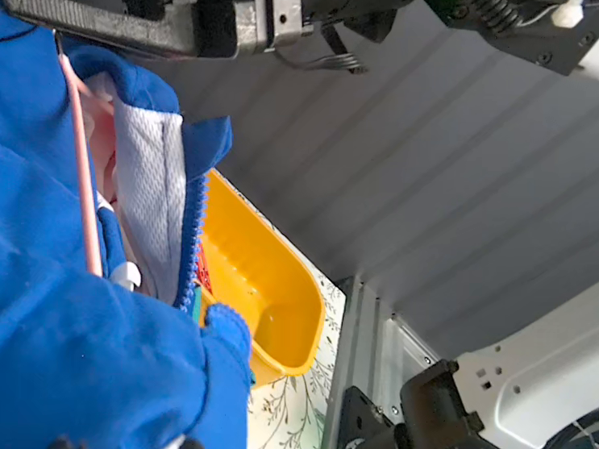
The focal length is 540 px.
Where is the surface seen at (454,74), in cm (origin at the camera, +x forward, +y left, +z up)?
(73.1, -17.2, 17.2)

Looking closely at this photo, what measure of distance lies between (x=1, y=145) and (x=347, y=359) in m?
0.596

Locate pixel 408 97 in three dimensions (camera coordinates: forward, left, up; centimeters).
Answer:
(75.0, -12.5, 15.2)

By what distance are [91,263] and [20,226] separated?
28 millimetres

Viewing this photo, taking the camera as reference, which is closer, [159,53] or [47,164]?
[47,164]

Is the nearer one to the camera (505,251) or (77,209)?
(77,209)

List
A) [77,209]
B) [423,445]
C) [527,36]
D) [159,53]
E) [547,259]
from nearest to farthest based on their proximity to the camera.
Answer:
1. [77,209]
2. [159,53]
3. [527,36]
4. [423,445]
5. [547,259]

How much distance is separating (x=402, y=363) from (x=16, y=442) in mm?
733

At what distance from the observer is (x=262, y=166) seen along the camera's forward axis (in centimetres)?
81.9

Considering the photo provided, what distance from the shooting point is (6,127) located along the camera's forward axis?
0.179 m

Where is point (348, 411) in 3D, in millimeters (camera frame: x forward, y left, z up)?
(642, -40, -181)

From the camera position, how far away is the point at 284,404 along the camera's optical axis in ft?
1.906

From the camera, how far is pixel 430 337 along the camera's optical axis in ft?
2.927

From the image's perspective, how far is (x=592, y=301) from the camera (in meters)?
0.480

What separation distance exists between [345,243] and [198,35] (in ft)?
2.131

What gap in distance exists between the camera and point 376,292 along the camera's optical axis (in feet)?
2.873

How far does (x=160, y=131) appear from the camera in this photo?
214 mm

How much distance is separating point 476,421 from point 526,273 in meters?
0.364

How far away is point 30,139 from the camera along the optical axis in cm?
18.6

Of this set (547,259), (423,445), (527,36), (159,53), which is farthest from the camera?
(547,259)

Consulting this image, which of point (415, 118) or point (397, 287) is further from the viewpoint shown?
point (397, 287)

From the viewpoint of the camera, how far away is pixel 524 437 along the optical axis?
510 mm

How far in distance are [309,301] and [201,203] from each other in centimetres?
40.5
